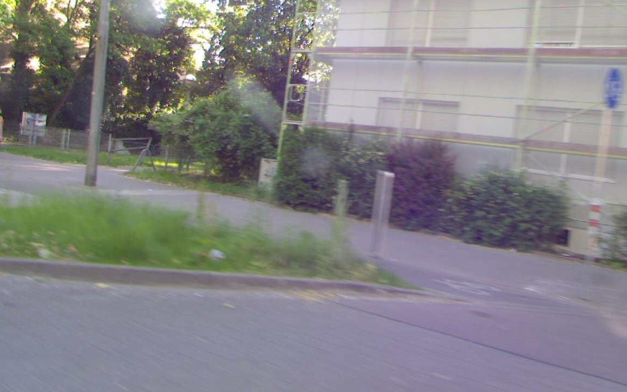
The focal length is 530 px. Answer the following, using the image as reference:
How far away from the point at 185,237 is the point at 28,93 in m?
31.9

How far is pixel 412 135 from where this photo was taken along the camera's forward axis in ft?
43.0

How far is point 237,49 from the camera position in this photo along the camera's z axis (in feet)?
116

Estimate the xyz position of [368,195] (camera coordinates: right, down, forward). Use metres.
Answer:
(1.44, -0.02, 13.75)

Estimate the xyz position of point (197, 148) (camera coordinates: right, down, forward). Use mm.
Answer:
(-3499, -1430, 16820)

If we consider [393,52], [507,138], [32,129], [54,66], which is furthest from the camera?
[54,66]

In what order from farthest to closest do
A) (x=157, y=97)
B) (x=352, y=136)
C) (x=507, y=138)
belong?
(x=157, y=97)
(x=352, y=136)
(x=507, y=138)

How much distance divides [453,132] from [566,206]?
341 centimetres

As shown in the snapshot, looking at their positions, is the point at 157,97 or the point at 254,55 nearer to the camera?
the point at 254,55

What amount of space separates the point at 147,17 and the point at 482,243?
108 ft

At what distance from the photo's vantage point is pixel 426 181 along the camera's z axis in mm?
12131

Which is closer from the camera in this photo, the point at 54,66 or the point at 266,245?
the point at 266,245

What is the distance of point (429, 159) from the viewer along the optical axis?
12386mm

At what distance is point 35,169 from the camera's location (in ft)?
57.9

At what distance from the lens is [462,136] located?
1240 cm

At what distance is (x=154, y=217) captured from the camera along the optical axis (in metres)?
6.93

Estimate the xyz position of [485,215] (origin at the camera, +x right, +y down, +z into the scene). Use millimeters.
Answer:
(3748, 407, 11282)

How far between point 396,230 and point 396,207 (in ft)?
1.76

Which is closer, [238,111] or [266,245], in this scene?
[266,245]

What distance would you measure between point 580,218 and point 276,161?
8.68 m

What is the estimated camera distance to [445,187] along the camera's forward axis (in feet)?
40.4

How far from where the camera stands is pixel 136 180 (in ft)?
59.1

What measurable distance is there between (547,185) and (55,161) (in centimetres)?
1782
